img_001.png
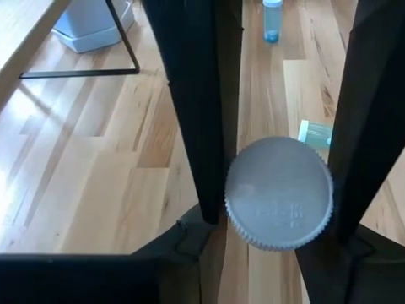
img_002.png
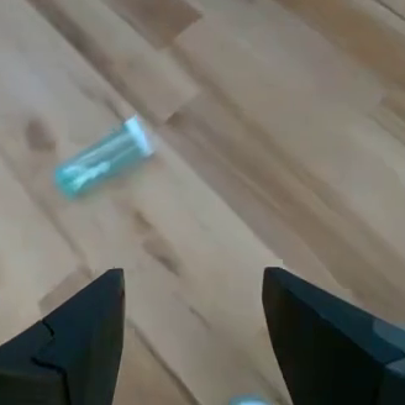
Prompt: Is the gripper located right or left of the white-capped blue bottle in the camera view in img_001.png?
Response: Left

